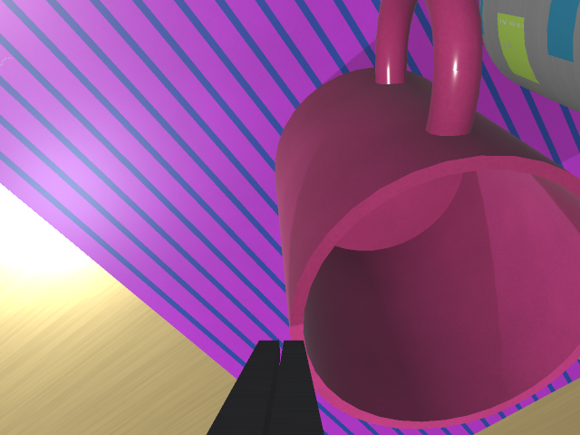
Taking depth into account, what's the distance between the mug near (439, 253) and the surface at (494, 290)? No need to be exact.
It's about 34mm.

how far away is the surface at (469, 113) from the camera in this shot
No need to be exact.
Its depth is about 96mm.

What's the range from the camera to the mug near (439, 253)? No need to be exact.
Looks like 180mm.

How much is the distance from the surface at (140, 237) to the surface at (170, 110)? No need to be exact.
Looks like 55mm.

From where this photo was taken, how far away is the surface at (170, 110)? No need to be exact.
Its depth is about 170mm.

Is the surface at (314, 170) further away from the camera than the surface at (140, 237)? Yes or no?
no

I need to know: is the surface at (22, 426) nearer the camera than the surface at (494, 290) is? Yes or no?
no

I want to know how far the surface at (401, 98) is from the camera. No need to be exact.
I'd say 129mm.

